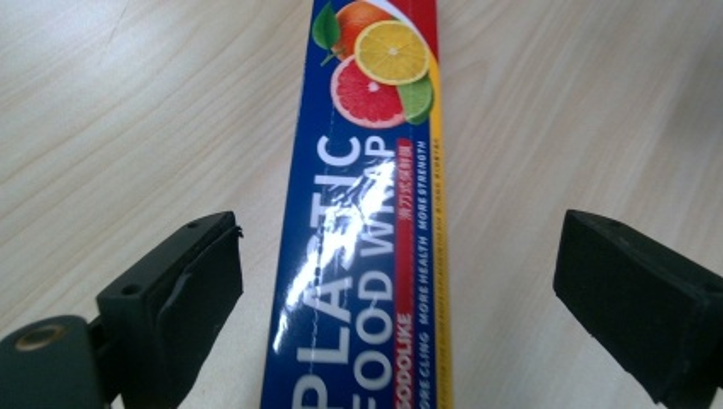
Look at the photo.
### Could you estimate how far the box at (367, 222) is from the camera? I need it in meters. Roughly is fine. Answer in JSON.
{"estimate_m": 0.11}

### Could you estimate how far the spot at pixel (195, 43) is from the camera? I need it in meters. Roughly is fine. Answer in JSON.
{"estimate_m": 0.19}

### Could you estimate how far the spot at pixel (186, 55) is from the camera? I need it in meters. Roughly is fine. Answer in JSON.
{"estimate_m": 0.19}

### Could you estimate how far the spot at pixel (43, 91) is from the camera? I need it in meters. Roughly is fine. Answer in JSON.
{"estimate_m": 0.18}

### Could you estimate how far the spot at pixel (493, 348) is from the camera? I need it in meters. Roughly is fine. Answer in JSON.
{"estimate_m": 0.15}

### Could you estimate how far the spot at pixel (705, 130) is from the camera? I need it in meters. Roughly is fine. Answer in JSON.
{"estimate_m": 0.20}

